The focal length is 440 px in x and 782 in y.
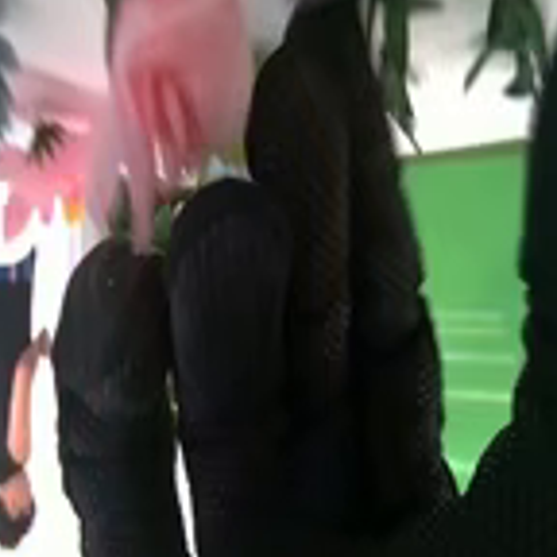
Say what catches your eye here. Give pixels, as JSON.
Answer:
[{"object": "pink rose", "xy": [187, 48]}]

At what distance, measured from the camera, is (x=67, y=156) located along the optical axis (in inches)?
7.45

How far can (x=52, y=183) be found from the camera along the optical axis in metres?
0.187

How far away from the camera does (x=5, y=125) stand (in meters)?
0.113

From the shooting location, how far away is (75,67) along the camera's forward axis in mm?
150

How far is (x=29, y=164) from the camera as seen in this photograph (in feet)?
0.615

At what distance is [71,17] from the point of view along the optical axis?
0.119 meters
